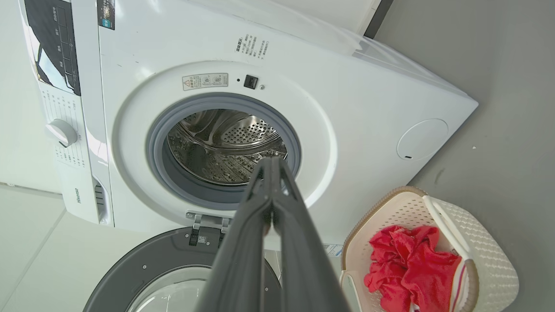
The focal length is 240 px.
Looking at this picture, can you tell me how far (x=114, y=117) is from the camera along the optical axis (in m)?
0.432

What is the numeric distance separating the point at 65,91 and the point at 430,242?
30.51 inches

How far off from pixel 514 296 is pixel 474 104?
0.355 metres

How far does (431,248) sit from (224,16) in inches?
23.14

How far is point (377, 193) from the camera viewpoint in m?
0.636

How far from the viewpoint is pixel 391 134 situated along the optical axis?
1.693 feet

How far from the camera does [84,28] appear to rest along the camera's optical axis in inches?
13.47

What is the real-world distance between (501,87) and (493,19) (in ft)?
0.568

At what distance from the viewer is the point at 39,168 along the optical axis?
168.8cm

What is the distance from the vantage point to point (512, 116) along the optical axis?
460 mm

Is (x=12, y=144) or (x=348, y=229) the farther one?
(x=12, y=144)

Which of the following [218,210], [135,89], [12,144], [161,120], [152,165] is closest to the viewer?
[135,89]

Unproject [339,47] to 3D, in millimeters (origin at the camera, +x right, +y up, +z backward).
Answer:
(110, 194, -426)

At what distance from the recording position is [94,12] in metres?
0.329

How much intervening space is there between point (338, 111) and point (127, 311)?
0.626m

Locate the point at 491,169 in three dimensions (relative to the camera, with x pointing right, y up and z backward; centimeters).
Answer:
(42.7, -2.6, -48.1)

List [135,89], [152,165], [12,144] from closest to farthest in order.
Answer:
[135,89] → [152,165] → [12,144]

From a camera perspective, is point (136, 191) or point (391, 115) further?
point (136, 191)

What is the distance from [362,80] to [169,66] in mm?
332

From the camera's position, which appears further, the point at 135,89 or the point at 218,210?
the point at 218,210

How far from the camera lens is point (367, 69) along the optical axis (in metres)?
0.418

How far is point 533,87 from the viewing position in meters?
0.434

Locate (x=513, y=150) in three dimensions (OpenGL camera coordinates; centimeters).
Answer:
(44.4, 1.0, -45.0)
